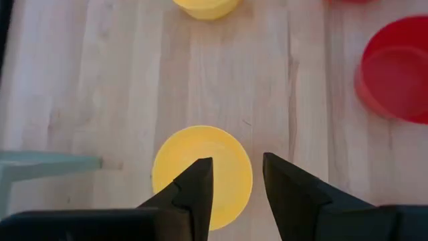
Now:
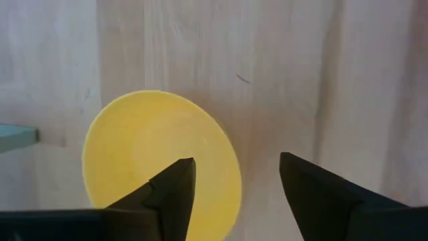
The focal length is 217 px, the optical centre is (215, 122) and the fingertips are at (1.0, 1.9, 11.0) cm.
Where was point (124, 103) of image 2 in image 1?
[183, 134]
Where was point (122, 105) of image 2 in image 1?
[181, 136]
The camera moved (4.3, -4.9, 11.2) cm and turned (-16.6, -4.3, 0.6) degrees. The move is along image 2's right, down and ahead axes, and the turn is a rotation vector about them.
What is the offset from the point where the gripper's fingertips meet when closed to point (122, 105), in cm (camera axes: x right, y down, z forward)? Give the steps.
In image 1: (181, 136)
Lens distortion: small
Corrected for the turn = (181, 136) rotated by (16.6, 4.3, -0.6) degrees = (197, 73)
Shift in x = 197 - 122 = 75 px
Pixels from centre = 197 - 215 = -18 px
Depth = (focal length * move right - pixels from centre * move ahead) / shift = (217 * 4.3 - (-18) * 11.2) / 75 = (933.1 - (-201.6)) / 75 = 1134.7 / 75 = 15.1 cm
Right of the camera = (x - centre x) * depth / focal length = (122 - 215) * 15.1 / 217 = -6.5 cm
Down from the camera = (y - centre y) * depth / focal length = (105 - 122) * 15.1 / 217 = -1.2 cm
From the fingertips = (right, down, depth) - fingertips = (-6.5, -1.2, 15.1) - (1.0, 1.9, 11.0) = (-7.5, -3.1, 4.1) cm
If I closed now, would that point be between the fingertips? no
